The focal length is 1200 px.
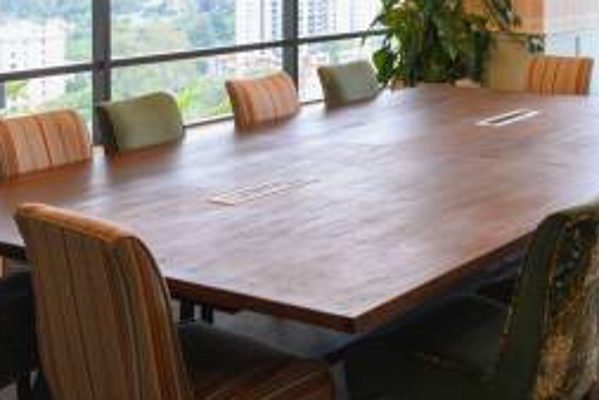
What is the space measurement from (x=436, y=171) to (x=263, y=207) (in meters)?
0.68

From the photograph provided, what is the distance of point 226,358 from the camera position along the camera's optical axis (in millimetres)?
2872

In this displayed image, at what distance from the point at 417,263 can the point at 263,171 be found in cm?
114

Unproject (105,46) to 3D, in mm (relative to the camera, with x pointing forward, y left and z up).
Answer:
(6164, 963, 775)

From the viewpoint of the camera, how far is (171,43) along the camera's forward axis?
653 centimetres

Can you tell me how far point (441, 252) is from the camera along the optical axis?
2777mm

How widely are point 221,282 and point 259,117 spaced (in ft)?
7.38

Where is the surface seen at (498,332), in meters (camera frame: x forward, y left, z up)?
(2.92, -0.49, -0.33)

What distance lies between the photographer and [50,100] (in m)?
6.01

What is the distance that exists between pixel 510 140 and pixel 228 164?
1.03m

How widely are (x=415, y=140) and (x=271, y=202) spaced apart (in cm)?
108

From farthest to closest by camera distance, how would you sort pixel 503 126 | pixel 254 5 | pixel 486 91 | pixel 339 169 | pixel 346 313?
pixel 254 5 → pixel 486 91 → pixel 503 126 → pixel 339 169 → pixel 346 313

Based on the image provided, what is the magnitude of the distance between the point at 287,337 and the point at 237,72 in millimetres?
2873

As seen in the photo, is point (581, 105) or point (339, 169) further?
point (581, 105)

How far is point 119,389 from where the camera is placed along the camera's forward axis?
2.53 m

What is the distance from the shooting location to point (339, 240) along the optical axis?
291 cm

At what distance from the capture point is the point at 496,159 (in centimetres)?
387

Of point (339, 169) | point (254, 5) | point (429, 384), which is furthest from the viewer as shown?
point (254, 5)

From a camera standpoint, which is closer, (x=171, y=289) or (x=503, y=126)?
(x=171, y=289)

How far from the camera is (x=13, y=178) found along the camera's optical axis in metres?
3.70

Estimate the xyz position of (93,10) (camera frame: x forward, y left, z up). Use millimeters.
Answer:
(6110, 1014, 945)

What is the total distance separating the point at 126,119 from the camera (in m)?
4.25
